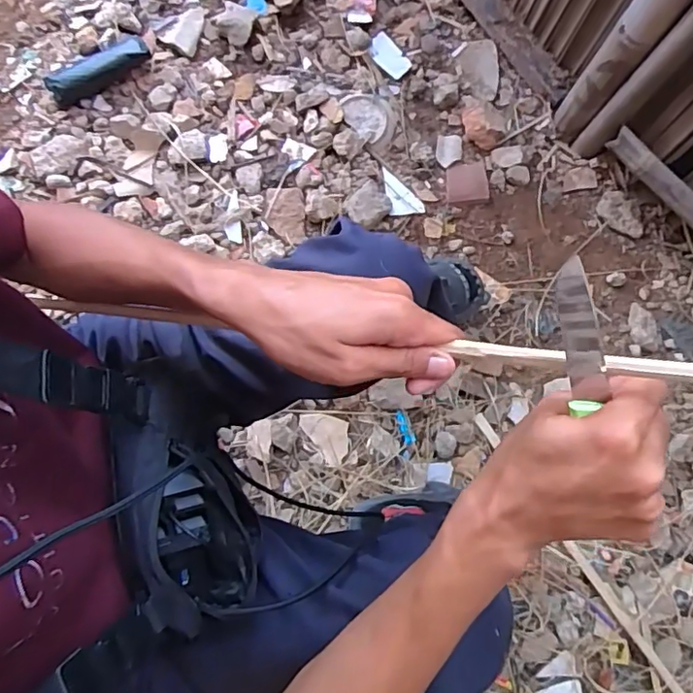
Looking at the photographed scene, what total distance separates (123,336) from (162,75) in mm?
813

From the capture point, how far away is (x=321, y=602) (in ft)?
1.53

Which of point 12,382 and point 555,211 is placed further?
point 555,211

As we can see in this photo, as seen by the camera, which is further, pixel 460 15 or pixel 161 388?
pixel 460 15

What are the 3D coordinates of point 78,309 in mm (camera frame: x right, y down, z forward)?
(-231, -32, 479)

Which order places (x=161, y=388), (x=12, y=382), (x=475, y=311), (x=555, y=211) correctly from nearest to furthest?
(x=12, y=382), (x=161, y=388), (x=475, y=311), (x=555, y=211)

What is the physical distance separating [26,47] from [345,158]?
72.4cm

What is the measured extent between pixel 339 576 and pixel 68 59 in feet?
3.90

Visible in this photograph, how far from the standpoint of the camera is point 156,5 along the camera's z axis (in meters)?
1.20

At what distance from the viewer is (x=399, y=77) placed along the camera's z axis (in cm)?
120.8

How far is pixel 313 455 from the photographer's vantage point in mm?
1022

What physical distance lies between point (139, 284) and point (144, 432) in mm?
134

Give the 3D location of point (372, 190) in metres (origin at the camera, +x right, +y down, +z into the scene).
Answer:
(0.052, -0.314, 1.121)

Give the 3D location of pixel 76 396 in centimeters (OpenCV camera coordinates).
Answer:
(-18.7, 3.5, 38.5)

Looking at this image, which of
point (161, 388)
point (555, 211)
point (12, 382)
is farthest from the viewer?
point (555, 211)

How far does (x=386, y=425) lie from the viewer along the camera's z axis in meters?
1.04

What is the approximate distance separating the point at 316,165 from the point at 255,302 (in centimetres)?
87.0

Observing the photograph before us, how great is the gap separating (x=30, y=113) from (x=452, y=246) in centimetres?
90.3

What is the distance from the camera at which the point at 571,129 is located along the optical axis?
1.16 m

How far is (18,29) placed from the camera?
1.20m

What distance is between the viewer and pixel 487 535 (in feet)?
1.12

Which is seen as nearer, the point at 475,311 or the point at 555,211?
the point at 475,311

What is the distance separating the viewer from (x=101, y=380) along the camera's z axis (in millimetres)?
405
